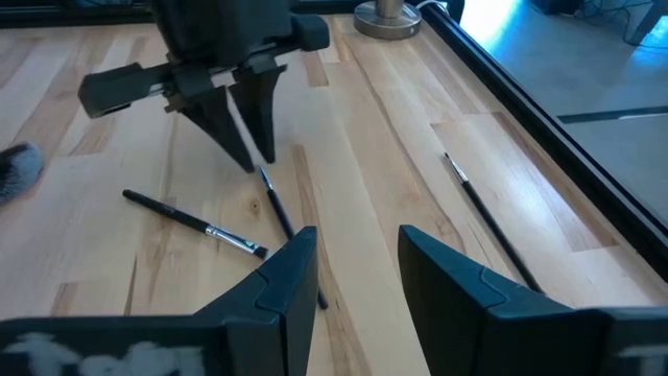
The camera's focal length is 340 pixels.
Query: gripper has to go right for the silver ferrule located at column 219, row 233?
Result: nope
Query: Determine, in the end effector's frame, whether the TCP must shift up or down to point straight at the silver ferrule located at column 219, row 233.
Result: down
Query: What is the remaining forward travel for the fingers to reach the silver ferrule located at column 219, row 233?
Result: 12.2 cm
